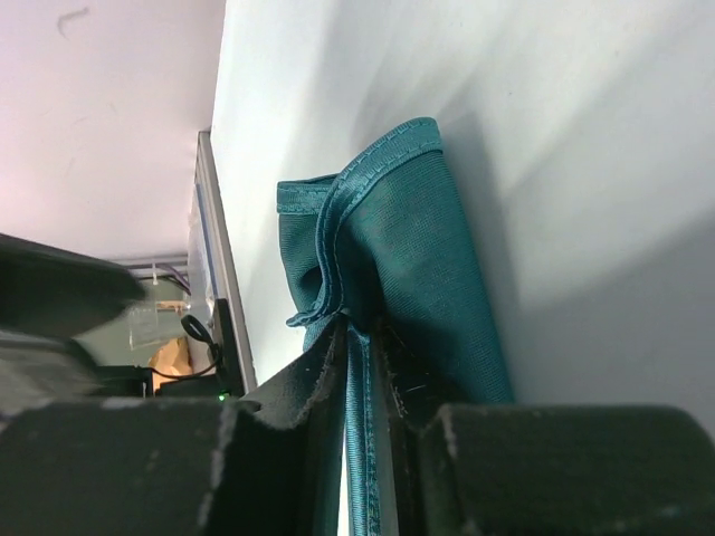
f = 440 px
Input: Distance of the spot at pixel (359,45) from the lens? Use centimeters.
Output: 18.4 cm
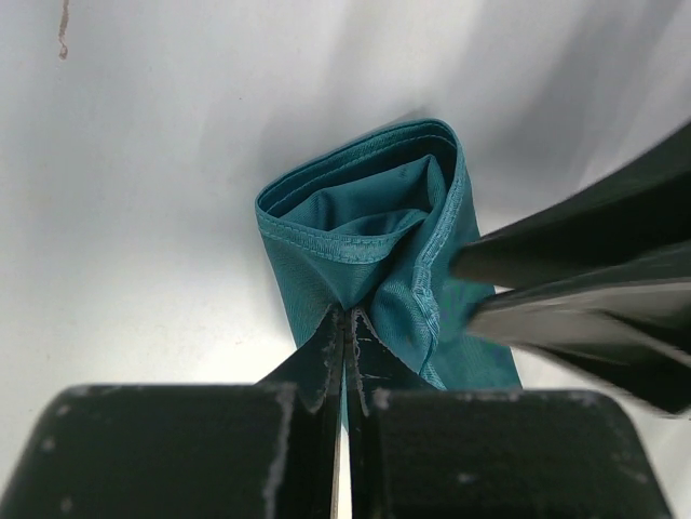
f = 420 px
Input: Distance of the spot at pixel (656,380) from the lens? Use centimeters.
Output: 13.2 cm
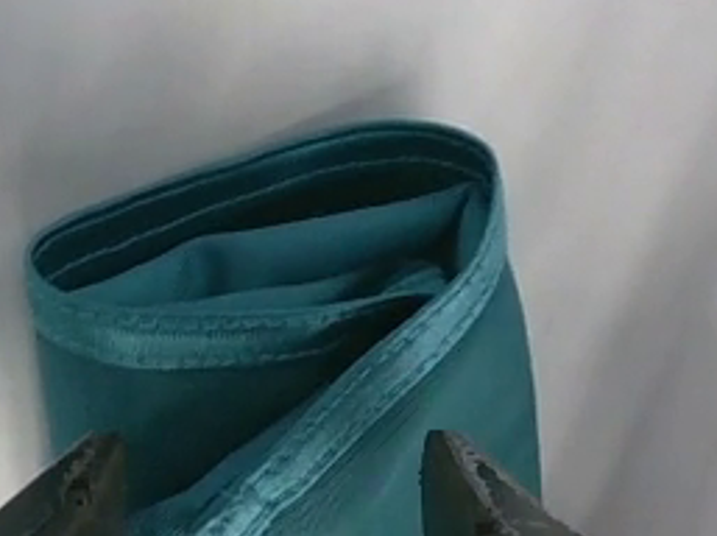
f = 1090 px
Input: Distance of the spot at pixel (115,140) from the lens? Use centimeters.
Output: 15.4 cm
